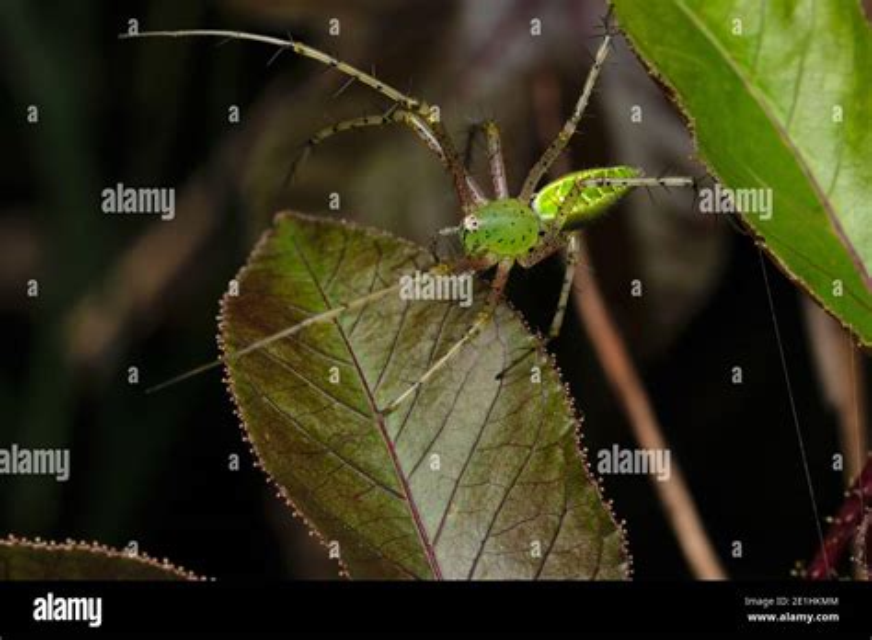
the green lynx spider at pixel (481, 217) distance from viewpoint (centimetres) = 16.4
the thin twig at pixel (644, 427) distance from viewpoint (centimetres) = 17.1
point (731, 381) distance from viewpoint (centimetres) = 19.3
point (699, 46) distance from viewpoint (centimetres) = 12.0
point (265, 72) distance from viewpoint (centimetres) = 22.8
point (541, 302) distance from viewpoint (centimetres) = 18.5
